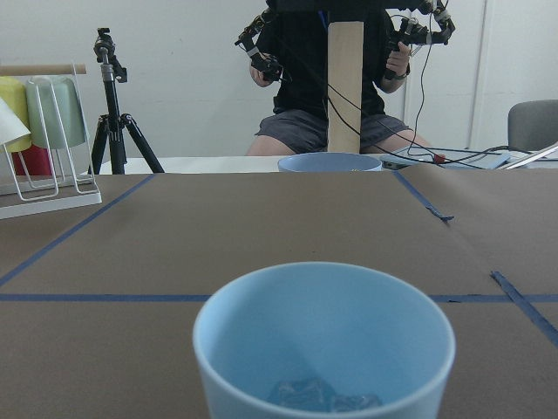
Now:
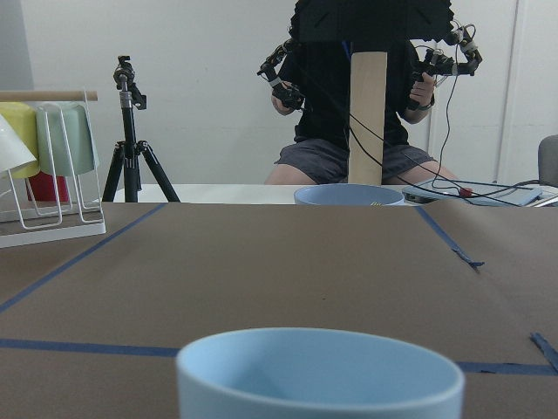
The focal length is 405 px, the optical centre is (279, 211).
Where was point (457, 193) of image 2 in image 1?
[431, 159]
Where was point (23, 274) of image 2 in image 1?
[31, 241]
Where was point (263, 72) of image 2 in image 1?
[241, 42]
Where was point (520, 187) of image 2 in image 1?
[489, 152]
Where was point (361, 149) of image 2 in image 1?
[340, 119]
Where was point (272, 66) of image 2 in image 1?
[250, 37]
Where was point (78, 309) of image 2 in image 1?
[91, 268]
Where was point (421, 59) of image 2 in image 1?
[397, 29]
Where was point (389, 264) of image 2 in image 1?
[369, 221]
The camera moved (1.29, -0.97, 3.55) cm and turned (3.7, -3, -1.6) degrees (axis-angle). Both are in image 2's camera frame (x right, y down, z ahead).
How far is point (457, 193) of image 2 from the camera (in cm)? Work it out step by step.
Match in image 1: (431, 159)
Lens distortion: small
With the camera's turn undone = (431, 159) rotated by (-3.7, 3, 1.6) degrees = (456, 189)
Shift in y = 189 - 193 = -4 px, too small to triangulate
Depth ≈ 101.9 cm
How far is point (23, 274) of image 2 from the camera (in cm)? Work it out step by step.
Match in image 1: (31, 241)
Lens distortion: small
With the camera's turn undone = (31, 241) rotated by (-3.7, 3, 1.6) degrees = (57, 260)
Shift in x = 57 - 23 = 34 px
Pixels from centre = 57 - 279 = -222 px
Depth = (focal length · move right - pixels from centre · move ahead) / shift = (405 · 1.29 - (-222) · 3.55) / 34 = (522.45 - (-788.1)) / 34 = 1310.55 / 34 = 38.5 cm
